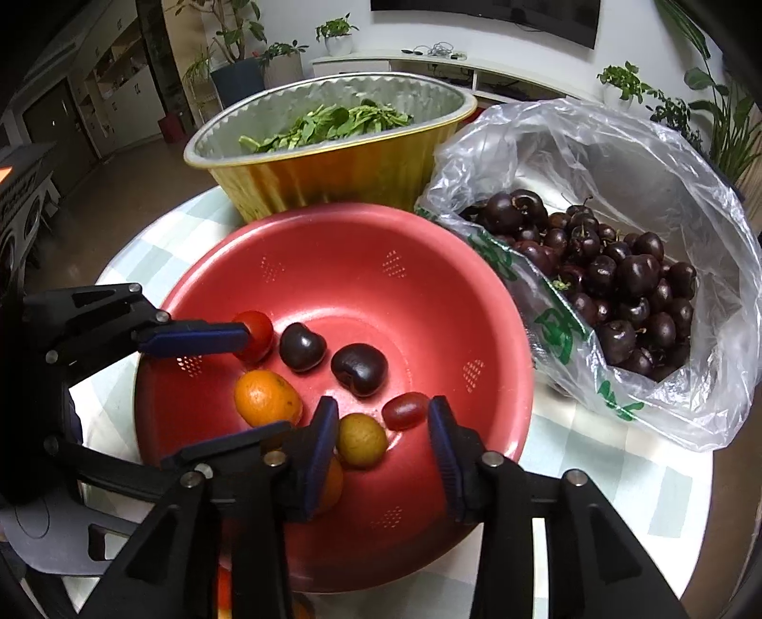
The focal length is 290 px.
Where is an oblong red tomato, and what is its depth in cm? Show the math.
Pixel: (404, 411)
Edge pixels: (400, 394), (414, 428)
Size in pixels = √((414 − 400)² + (428 − 394)²) = 37 px
Physical size ≈ 2.0 cm
Depth = focal length × physical size ÷ size in pixels = 290 × 2.0 ÷ 37 = 15.7 cm
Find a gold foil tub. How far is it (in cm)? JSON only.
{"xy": [334, 176], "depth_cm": 15.1}
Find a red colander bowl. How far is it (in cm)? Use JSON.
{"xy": [362, 257], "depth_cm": 17.5}
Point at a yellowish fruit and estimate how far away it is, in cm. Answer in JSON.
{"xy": [362, 439], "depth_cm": 13.1}
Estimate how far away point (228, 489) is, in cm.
6.6
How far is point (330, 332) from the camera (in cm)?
18.5
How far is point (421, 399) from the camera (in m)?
0.15
